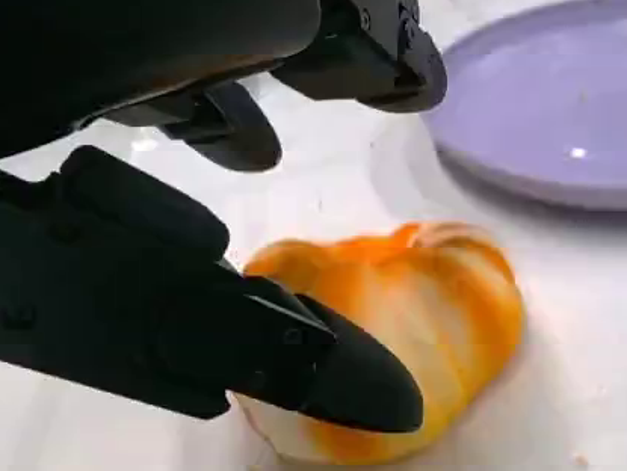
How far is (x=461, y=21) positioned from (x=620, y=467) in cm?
36.8

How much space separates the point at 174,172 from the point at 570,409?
26.9 cm

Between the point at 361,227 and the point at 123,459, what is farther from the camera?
the point at 361,227

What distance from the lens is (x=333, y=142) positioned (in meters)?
0.357

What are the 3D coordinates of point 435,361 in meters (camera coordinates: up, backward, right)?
(-0.037, -0.175, 0.036)

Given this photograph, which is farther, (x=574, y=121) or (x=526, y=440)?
(x=574, y=121)

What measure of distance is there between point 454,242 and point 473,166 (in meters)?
0.089

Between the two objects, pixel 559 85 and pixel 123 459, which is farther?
pixel 559 85

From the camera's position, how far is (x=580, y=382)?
19.5cm

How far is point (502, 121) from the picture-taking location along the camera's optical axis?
12.52 inches

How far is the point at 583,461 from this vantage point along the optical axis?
17.6cm

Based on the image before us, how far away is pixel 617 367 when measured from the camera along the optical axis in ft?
0.642

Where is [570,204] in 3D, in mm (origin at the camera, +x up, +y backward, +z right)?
(13, -236, 103)

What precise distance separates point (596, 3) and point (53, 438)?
14.64 inches

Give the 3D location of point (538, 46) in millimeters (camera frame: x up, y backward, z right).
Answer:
(118, -358, 139)

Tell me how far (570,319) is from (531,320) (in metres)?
0.014

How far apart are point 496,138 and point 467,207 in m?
0.053

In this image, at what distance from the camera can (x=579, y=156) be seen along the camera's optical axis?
281mm

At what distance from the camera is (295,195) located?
0.322 meters

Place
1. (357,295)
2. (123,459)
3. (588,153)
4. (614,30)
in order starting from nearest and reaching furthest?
(357,295) < (123,459) < (588,153) < (614,30)

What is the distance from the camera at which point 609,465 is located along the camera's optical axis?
0.172 m

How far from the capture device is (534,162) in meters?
0.286

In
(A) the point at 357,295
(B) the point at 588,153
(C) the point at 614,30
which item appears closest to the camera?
(A) the point at 357,295
